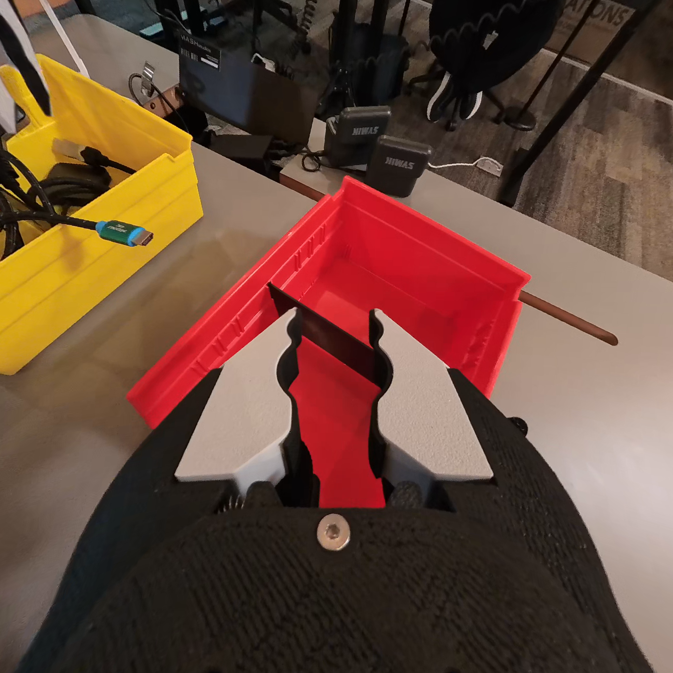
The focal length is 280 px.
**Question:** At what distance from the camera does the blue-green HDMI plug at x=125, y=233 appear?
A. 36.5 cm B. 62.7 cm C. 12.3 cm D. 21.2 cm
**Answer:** D

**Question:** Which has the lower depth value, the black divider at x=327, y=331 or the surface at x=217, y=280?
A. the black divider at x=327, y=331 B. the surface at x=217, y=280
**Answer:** A

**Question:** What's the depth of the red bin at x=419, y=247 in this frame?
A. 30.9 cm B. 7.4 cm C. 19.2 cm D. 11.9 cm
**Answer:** A

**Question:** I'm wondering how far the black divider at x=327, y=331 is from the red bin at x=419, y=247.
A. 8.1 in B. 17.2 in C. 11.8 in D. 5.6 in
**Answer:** D

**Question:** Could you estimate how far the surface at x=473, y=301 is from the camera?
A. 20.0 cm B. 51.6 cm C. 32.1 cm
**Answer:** C

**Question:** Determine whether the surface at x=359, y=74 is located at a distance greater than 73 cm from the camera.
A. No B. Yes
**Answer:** B

